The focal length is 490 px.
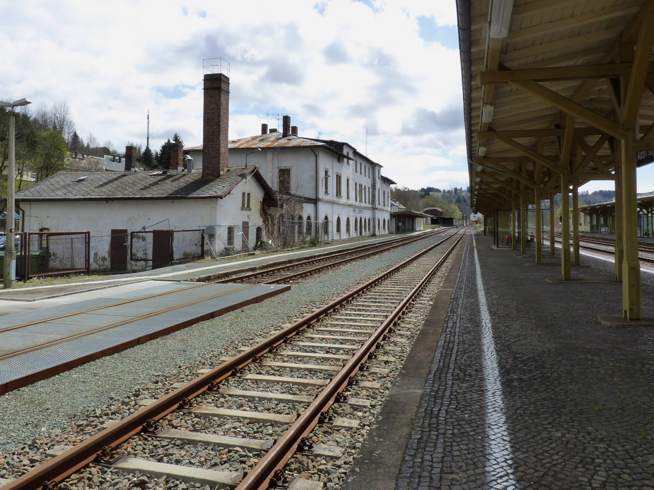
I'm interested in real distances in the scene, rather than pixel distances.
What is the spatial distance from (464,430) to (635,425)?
1311 mm

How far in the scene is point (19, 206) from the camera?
2734 cm

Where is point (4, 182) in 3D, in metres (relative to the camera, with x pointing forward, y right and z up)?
(41.41, -27.13, 5.29)

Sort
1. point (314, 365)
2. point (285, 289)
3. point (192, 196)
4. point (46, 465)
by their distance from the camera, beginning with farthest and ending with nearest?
1. point (192, 196)
2. point (285, 289)
3. point (314, 365)
4. point (46, 465)

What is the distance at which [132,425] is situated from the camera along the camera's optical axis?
376 centimetres

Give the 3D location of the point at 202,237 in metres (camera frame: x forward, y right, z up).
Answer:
(23.58, -5.94, 0.35)

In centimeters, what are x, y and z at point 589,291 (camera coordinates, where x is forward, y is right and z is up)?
(1098, 585, -103)

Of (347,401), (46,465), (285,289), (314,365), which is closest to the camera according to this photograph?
(46,465)

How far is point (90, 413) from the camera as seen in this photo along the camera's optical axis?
422 cm

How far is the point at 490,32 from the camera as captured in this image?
239 inches

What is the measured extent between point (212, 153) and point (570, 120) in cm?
1982

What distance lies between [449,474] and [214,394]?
2381 millimetres

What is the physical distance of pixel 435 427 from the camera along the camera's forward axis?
385cm

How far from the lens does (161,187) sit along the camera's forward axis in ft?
87.2

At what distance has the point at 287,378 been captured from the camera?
5.09 m

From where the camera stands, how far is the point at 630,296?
7520 mm

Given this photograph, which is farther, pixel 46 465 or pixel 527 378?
pixel 527 378

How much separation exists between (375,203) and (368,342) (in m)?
55.5

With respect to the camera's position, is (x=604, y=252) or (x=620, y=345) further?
(x=604, y=252)

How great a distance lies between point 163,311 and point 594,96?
10633 millimetres

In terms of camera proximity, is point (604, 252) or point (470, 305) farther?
point (604, 252)

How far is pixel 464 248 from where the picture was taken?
30.8 meters

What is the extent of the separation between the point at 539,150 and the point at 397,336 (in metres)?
11.3
